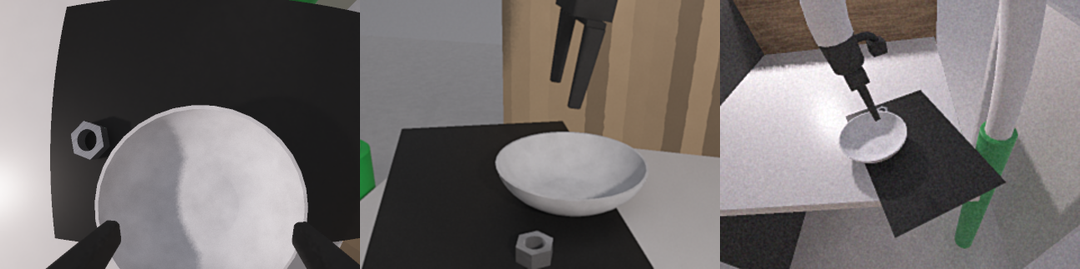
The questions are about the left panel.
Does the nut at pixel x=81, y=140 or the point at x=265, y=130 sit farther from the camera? nut at pixel x=81, y=140
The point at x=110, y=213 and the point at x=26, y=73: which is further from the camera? point at x=26, y=73
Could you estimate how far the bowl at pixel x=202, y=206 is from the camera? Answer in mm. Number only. 234
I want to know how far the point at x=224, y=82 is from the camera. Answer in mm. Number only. 243
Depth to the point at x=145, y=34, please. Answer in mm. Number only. 254
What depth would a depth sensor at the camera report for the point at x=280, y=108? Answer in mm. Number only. 237
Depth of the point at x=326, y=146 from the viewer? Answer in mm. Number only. 230
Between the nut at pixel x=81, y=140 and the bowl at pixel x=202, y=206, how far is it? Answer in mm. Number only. 133
